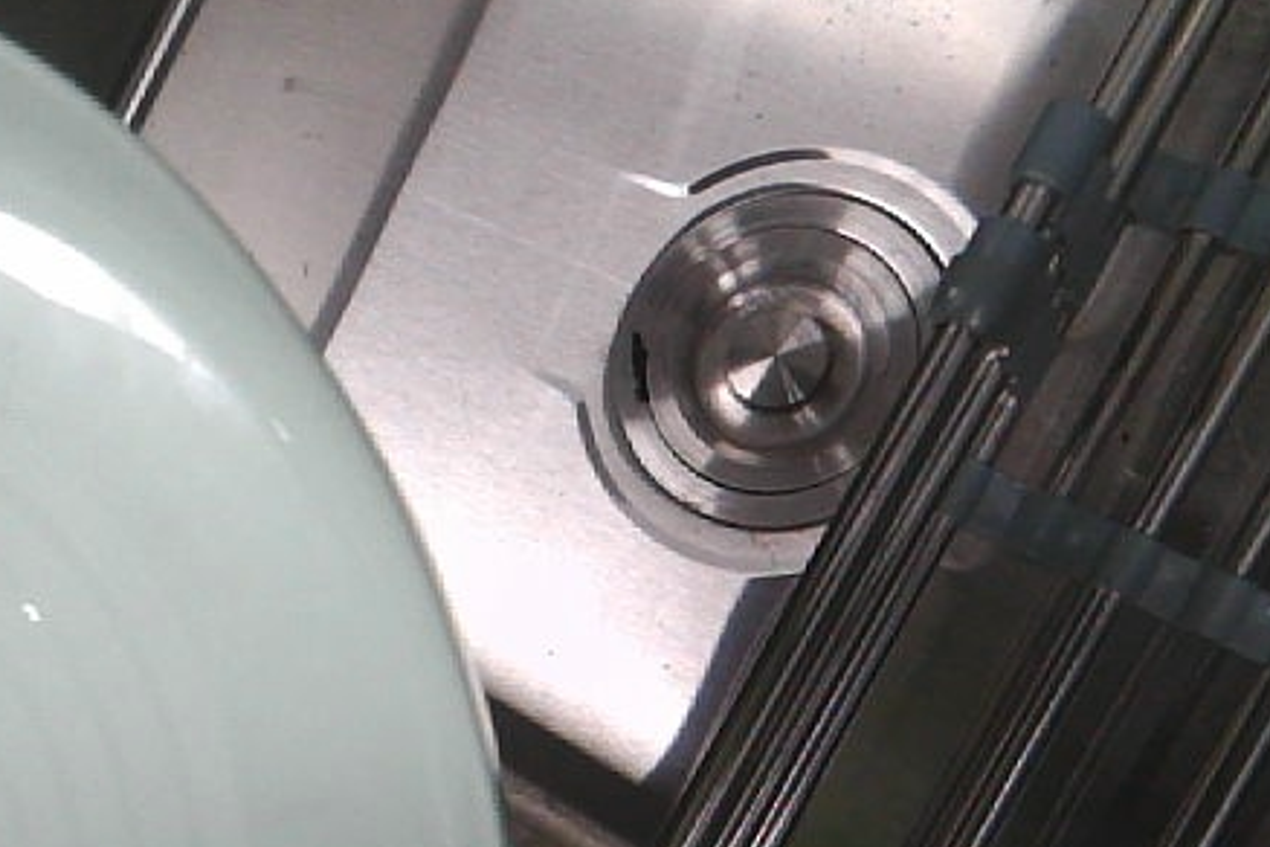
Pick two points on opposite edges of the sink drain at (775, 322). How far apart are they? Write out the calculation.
Real size ≈ 13.6 cm
Edge pixels: (662, 535), (862, 162)
Apparent size = √((862 - 662)² + (535 - 162)²) = 423 px
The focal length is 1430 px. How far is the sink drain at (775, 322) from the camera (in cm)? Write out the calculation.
Distance from the camera = focal length · real size / apparent size = 1430 · 13.6 / 423 = 46.0 cm
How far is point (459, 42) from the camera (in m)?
0.515
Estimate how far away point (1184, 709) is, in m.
0.378
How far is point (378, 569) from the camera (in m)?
0.127
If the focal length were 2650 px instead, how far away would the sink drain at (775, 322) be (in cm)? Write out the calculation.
Distance from the camera = focal length · real size / apparent size = 2650 · 13.6 / 423 = 85.2 cm
